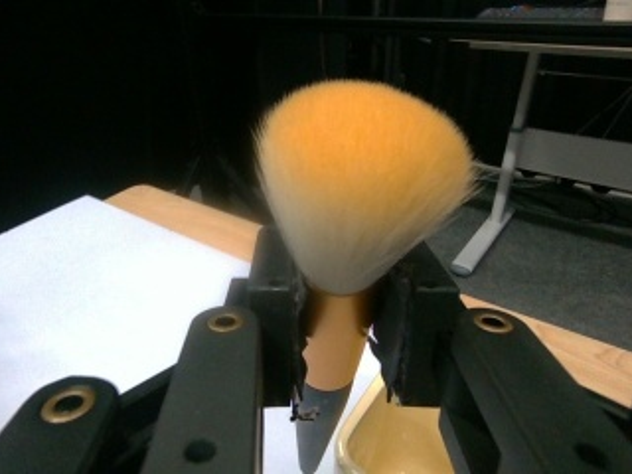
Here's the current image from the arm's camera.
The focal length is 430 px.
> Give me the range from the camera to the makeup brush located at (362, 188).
2.6 in
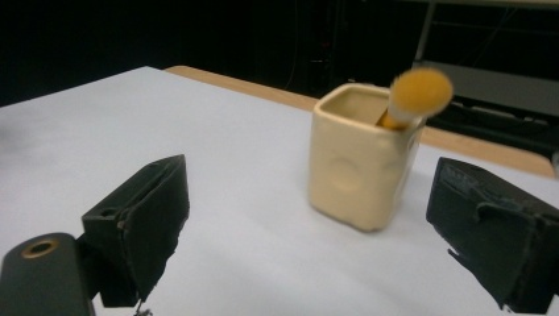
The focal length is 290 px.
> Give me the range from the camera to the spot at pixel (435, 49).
67.1 in
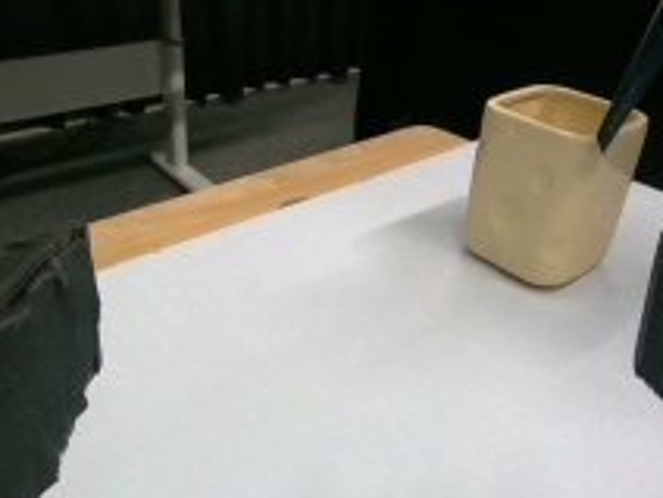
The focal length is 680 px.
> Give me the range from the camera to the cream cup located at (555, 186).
16.4 in
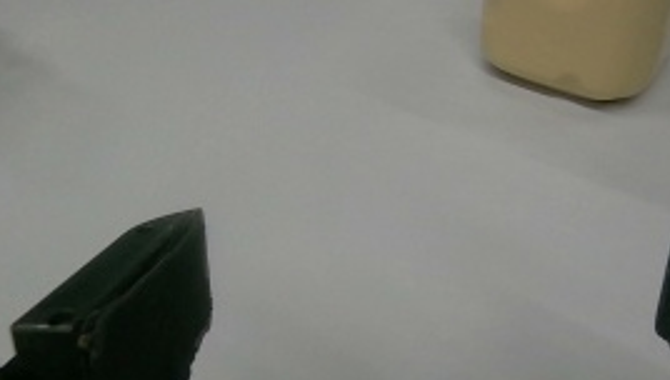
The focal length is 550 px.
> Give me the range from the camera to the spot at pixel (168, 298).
3.1 in
